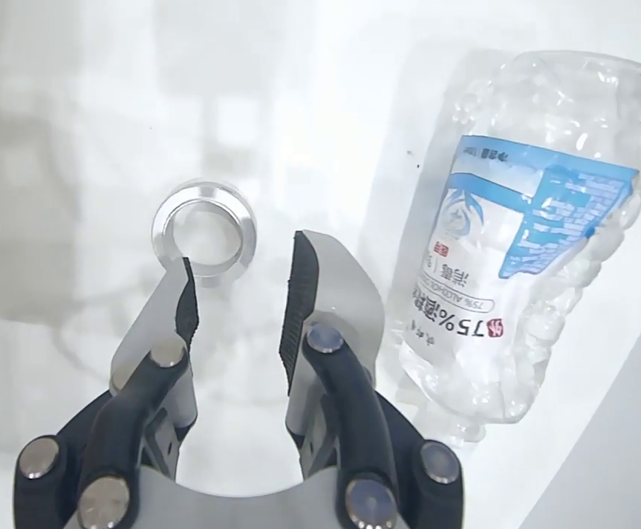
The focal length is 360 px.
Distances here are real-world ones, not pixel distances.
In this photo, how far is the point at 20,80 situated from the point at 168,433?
0.547 ft

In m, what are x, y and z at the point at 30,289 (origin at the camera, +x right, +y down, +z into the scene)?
(-0.156, 0.016, 0.171)

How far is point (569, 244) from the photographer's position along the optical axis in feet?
0.45

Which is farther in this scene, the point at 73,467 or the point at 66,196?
the point at 66,196

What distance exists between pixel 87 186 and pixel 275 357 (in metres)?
0.13

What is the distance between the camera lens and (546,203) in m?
0.13

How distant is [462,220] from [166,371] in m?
0.11

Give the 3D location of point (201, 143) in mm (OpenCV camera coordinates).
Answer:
(-54, -54, 157)

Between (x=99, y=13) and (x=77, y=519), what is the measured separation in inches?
6.90

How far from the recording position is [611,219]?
135mm

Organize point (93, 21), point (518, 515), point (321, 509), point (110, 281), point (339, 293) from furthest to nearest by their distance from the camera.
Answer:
point (518, 515) → point (110, 281) → point (93, 21) → point (339, 293) → point (321, 509)

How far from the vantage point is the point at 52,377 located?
19.3 cm

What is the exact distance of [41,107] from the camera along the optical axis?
0.14m

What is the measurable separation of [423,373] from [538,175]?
0.09 metres

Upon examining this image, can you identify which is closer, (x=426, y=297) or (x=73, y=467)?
(x=73, y=467)

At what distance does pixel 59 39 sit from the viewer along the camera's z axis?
0.13 metres

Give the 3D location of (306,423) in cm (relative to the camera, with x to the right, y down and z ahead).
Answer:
(-0.4, 3.8, 8.8)

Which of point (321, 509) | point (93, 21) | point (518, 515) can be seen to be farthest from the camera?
point (518, 515)

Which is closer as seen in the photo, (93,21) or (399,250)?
(93,21)

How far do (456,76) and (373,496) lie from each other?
16.3 centimetres

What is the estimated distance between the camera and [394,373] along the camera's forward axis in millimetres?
216

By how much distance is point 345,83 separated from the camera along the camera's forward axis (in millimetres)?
156

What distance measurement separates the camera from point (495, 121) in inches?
5.23
